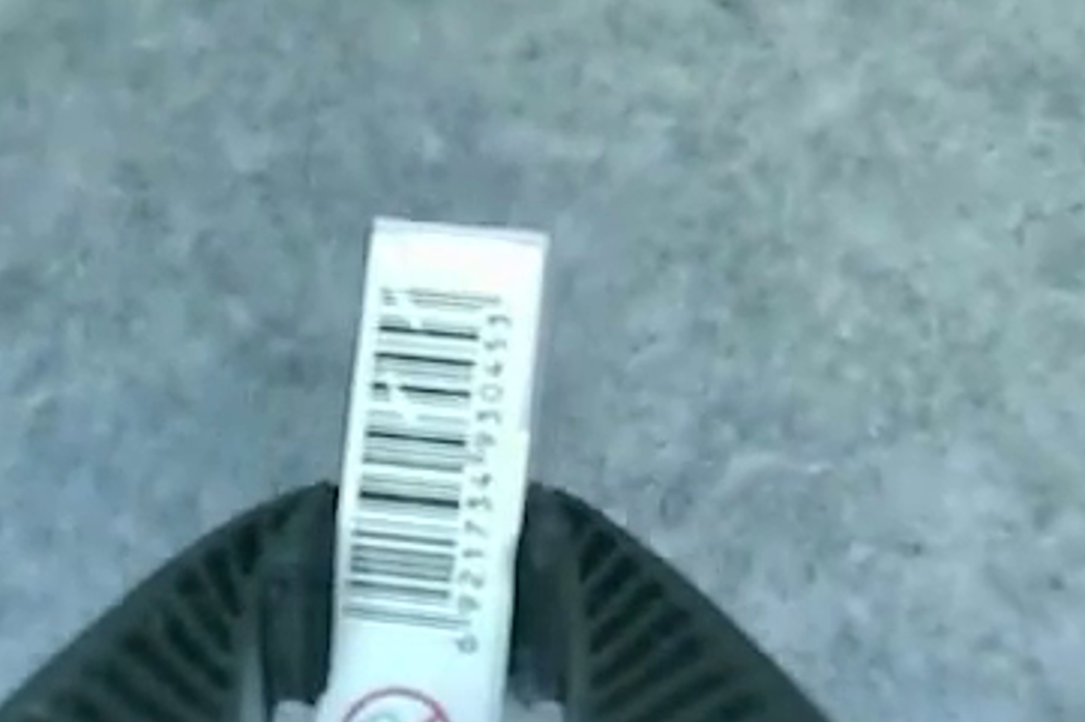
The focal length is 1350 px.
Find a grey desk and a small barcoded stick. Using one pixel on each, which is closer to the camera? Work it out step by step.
Grey desk: pixel (999, 1), depth ≈ 15.3 cm
Small barcoded stick: pixel (454, 420), depth ≈ 12.7 cm
Depths: 12.7 < 15.3
Closer to the camera: small barcoded stick
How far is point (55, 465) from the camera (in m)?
0.162
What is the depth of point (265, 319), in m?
0.161
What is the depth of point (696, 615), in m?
0.111
